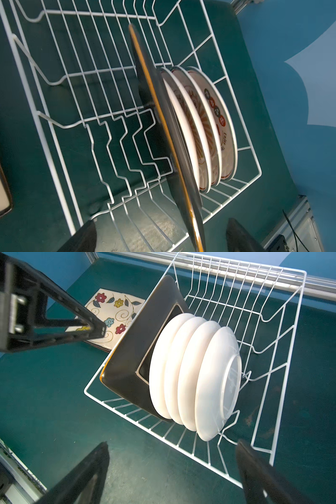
Is the black square plate near (182,187) to the gripper's left or to its right? Right
how far is the black square plate near (182,187) in front of gripper along the direction its pointing
Use m. Round it. Approximately 0.03m
